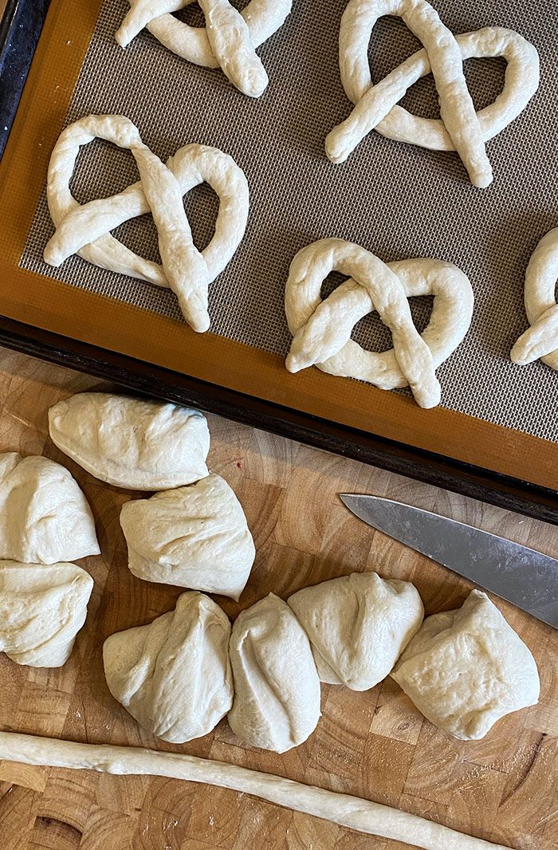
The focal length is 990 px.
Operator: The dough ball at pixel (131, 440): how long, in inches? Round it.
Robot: 4 in
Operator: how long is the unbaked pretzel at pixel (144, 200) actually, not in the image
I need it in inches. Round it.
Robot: 4 in
